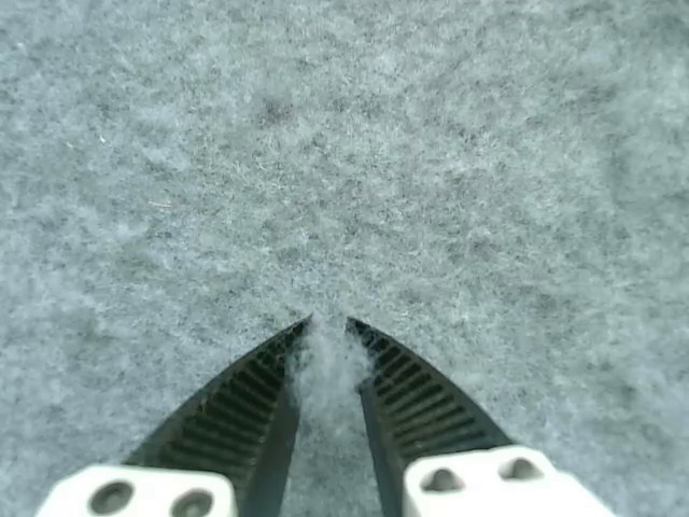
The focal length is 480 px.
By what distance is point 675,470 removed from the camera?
5.31 inches

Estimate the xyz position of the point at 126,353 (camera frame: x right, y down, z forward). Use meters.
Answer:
(-0.062, 0.028, 0.140)

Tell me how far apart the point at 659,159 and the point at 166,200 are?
145 millimetres

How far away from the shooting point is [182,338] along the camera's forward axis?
140mm

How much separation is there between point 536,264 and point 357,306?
5.3 centimetres

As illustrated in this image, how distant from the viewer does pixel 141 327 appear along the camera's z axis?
140 mm

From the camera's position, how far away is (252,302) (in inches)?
5.55

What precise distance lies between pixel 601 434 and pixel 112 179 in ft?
0.520

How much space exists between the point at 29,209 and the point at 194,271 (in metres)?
0.053

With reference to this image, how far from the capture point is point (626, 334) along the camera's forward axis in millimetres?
138

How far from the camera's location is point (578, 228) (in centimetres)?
14.1

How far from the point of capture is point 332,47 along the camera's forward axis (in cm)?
14.8

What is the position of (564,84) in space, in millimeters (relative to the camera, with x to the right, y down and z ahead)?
(65, -51, 145)

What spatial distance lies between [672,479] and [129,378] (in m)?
0.155

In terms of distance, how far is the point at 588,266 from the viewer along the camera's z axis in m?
0.140

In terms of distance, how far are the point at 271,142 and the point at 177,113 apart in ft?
0.099

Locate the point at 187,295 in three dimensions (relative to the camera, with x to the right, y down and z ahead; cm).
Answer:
(-4.6, 1.1, 14.1)

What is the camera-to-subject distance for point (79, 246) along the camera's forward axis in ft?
0.470
